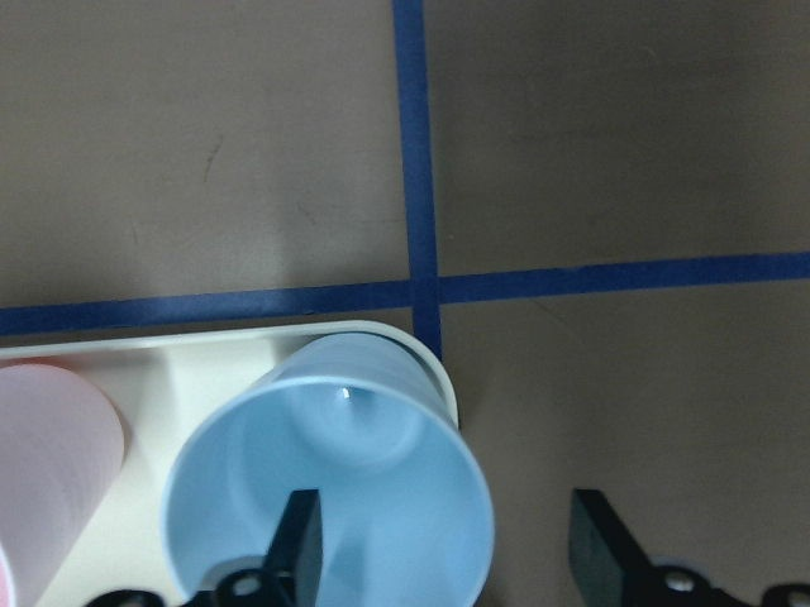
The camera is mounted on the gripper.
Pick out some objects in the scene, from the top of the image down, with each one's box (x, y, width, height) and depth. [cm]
- white tray: [0, 321, 457, 286]; 21.3 cm
- light blue plastic cup: [162, 334, 332, 273]; 21.6 cm
- pink plastic cup: [0, 364, 124, 243]; 17.3 cm

